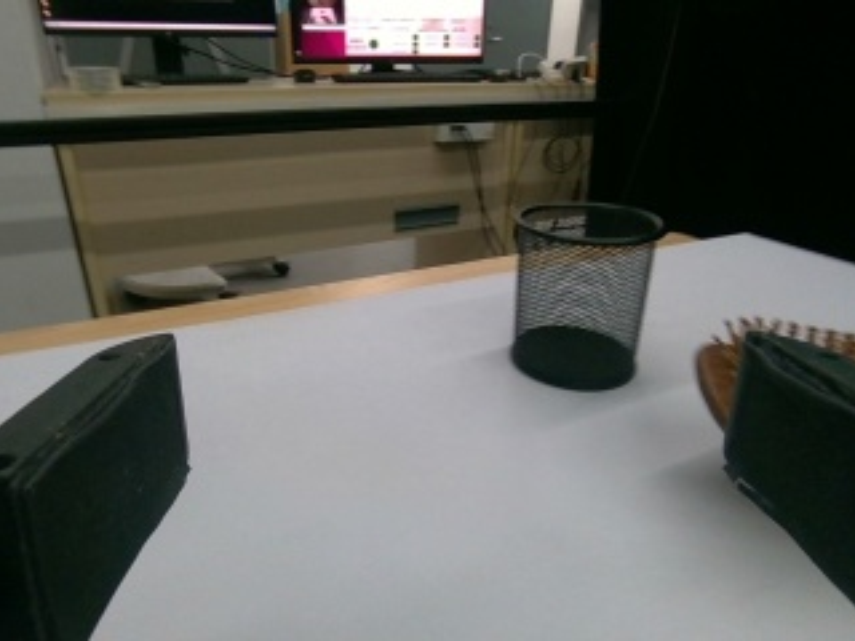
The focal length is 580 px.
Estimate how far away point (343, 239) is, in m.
1.609
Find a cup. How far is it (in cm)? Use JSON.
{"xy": [583, 241], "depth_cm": 32.0}
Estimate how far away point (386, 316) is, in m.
0.462
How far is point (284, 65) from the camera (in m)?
1.717
